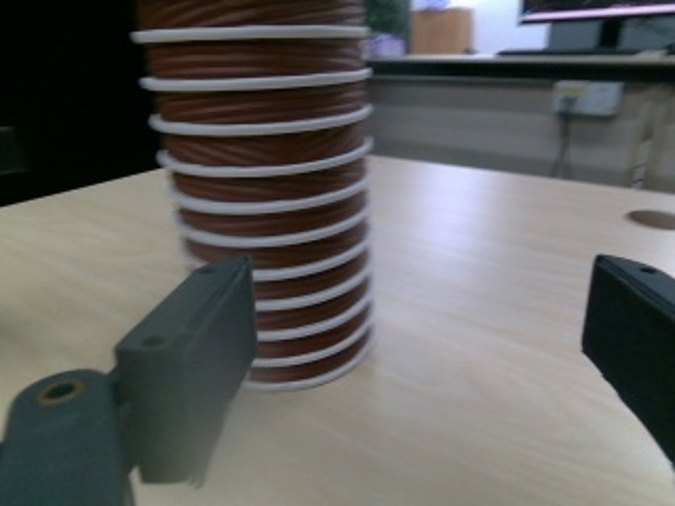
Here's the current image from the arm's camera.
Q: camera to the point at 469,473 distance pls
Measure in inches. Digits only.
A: 6.2
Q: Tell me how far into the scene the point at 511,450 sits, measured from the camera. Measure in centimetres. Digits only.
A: 16.4
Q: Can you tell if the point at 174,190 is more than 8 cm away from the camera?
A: yep
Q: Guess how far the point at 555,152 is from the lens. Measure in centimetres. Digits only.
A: 136.2
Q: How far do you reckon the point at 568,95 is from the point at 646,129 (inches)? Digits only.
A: 9.1
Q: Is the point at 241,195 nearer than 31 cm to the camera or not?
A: yep
